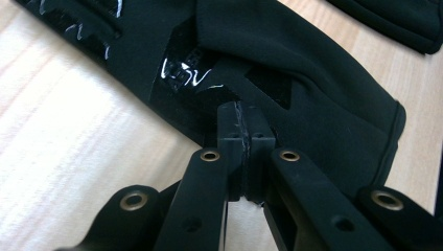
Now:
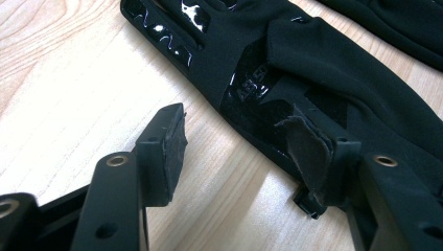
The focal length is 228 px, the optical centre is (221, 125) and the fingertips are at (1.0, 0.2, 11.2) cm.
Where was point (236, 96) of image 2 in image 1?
[168, 87]
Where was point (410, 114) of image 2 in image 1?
[352, 85]
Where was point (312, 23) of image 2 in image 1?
out of view
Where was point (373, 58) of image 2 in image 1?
[315, 26]
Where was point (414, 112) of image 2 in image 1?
[356, 82]
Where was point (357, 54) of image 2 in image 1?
[299, 24]
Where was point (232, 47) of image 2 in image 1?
[157, 31]
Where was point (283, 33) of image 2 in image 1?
[215, 9]
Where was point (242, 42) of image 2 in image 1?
[169, 23]
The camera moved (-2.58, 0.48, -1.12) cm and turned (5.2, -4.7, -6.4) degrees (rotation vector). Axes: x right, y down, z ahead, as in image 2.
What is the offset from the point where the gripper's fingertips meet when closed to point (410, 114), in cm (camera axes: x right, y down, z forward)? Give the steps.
Same point in image 1: (352, 85)
Lens distortion: small
Corrected for the turn = (352, 85) rotated by (-5.2, 4.7, 6.4) degrees = (380, 121)
Disparity in x = 380 - 410 = -30 px
Pixels from centre = 380 - 221 = 159 px
Depth = (focal length × move right - pixels from centre × move ahead) / disparity = (228 × (-2.58) - 159 × (-1.12)) / (-30) = (-588.24 - (-178.08)) / (-30) = -410.16 / (-30) = 13.7 cm
Right of the camera = (x - centre x) × depth / focal length = (410 - 221) × 13.7 / 228 = 11.4 cm
Down from the camera = (y - centre y) × depth / focal length = (114 - 125) × 13.7 / 228 = -0.7 cm
From the fingertips = (right, down, depth) - fingertips = (11.4, -0.7, 13.7) - (1.0, 0.2, 11.2) = (10.4, -0.9, 2.5) cm
Between the fingers? no
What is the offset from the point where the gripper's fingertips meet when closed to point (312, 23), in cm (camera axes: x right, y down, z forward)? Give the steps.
Same point in image 1: out of view, so can't triangulate
Depth ≈ 14.4 cm
Right of the camera = (x - centre x) × depth / focal length = (312 - 221) × 14.4 / 228 = 5.7 cm
Down from the camera = (y - centre y) × depth / focal length = (23 - 125) × 14.4 / 228 = -6.4 cm
From the fingertips = (right, down, depth) - fingertips = (5.7, -6.4, 14.4) - (1.0, 0.2, 11.2) = (4.7, -6.6, 3.2) cm
Between the fingers? no
